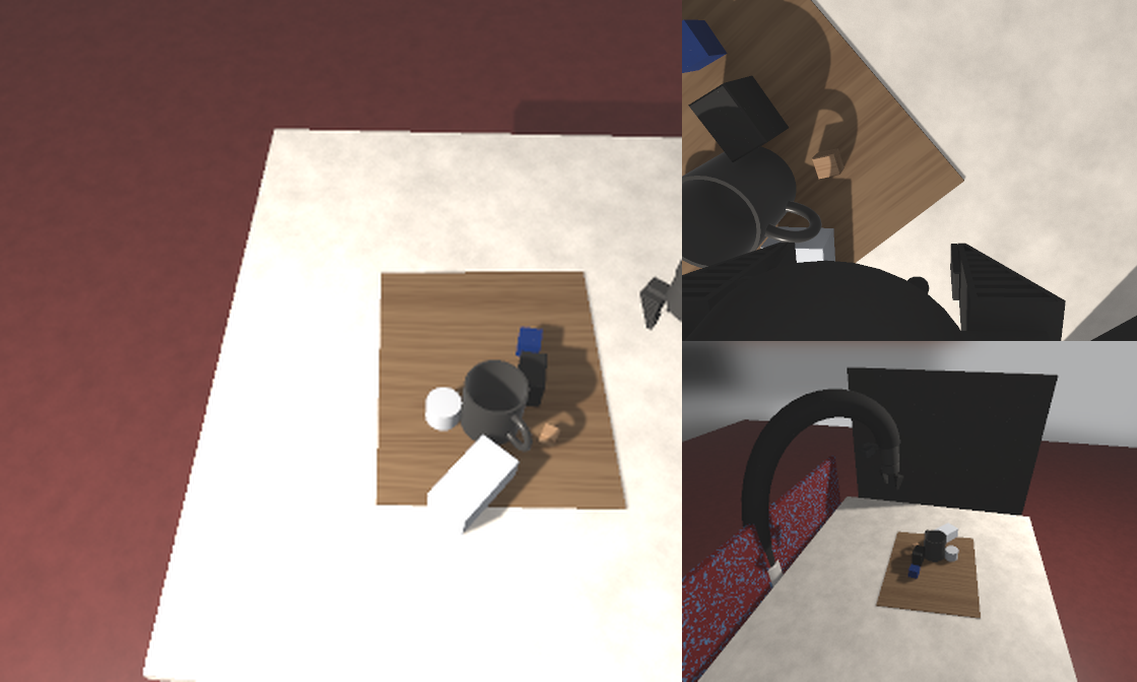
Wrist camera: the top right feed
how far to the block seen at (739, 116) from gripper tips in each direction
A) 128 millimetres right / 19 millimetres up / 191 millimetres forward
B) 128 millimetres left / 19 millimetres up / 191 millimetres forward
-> B
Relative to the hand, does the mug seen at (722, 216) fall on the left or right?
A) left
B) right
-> A
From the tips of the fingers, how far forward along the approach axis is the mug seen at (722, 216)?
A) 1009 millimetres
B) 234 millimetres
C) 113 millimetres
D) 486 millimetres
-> B
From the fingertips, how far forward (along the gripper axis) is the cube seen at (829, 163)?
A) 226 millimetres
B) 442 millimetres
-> A
